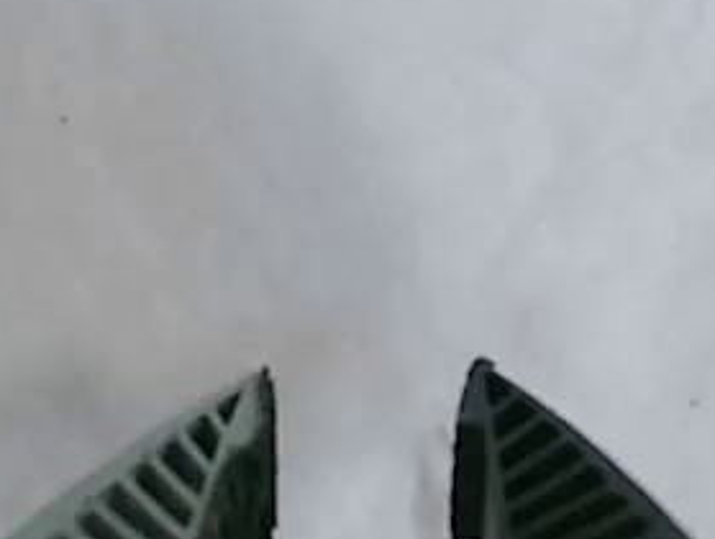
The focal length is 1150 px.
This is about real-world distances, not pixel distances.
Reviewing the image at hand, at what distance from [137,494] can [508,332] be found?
58 mm

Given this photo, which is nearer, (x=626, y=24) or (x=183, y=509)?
(x=183, y=509)

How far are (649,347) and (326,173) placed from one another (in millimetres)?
46

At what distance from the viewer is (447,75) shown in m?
0.15

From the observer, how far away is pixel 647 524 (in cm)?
10.1

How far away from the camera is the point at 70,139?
145mm

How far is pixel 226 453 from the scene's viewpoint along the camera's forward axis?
11.2 cm

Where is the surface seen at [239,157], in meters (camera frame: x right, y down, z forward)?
(-0.015, -0.014, 0.146)

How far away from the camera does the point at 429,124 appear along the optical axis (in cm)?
14.6

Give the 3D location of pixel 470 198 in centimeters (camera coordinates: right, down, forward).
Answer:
(1.4, -0.9, 14.7)

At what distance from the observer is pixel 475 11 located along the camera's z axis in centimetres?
14.7

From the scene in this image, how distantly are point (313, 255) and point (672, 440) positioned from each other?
0.05 meters

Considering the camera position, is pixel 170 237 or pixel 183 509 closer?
pixel 183 509

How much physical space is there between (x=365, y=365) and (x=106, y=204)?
0.04 metres

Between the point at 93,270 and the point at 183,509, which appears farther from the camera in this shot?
the point at 93,270

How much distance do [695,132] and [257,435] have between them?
70mm

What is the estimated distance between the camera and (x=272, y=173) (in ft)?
0.48

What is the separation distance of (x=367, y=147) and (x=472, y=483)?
48 millimetres

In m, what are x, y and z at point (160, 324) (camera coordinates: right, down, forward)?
(-0.025, 0.007, 0.145)

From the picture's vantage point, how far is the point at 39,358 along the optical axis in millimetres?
145

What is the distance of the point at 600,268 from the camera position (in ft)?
0.48
